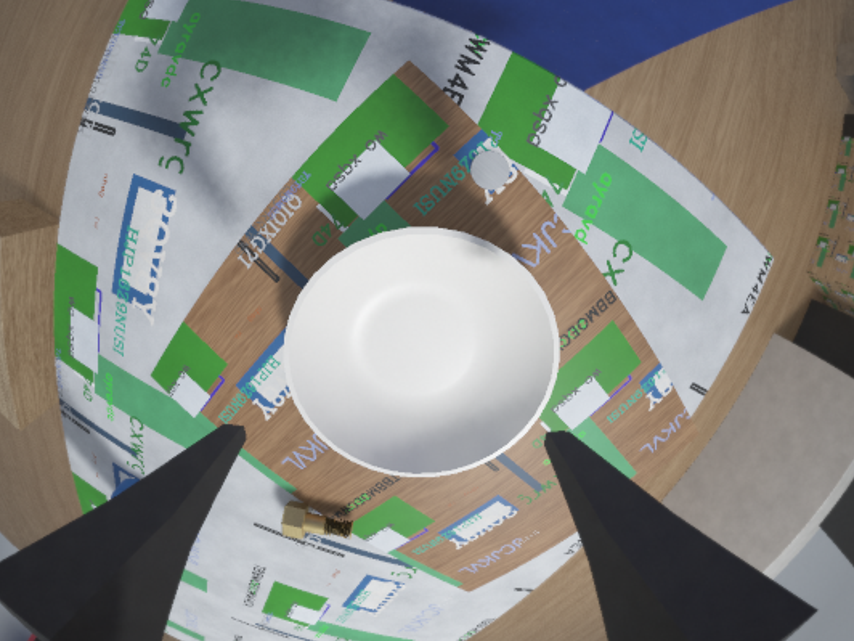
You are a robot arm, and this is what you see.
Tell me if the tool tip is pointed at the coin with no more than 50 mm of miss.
no
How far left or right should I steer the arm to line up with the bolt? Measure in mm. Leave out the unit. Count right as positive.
-66
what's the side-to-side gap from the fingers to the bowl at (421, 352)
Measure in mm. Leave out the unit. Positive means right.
+11
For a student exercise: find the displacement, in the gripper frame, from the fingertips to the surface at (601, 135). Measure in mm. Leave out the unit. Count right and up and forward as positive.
(+110, +119, +90)
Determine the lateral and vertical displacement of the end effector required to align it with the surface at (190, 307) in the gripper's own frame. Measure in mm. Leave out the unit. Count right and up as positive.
(-130, +20)
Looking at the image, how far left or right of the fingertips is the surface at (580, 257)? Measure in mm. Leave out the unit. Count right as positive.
+100
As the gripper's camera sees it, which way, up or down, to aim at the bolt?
down
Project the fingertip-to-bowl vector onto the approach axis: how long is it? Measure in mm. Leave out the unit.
86
